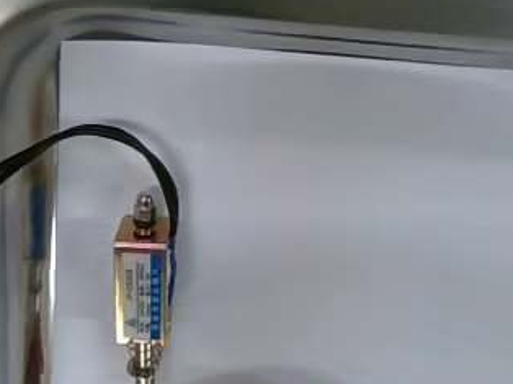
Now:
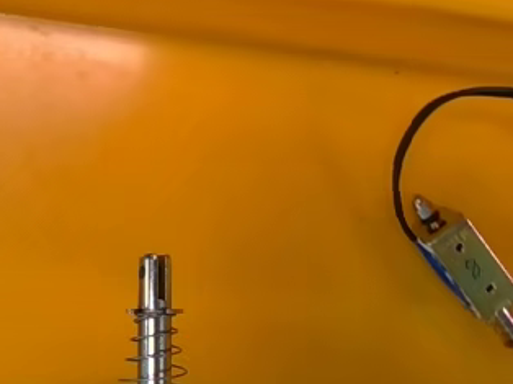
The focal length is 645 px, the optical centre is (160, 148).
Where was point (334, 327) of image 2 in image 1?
out of view
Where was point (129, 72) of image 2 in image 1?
out of view
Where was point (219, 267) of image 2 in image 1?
out of view
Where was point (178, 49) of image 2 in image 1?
out of view
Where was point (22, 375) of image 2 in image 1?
out of view
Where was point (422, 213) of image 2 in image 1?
out of view
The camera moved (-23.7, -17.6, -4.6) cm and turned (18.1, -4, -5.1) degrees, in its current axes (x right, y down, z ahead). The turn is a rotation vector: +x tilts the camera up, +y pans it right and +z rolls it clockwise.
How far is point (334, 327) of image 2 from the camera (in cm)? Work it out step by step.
Same point in image 1: out of view, so can't triangulate
Estimated depth: about 19.8 cm
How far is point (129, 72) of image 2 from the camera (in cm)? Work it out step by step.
Same point in image 1: out of view, so can't triangulate
Estimated depth: about 19.6 cm
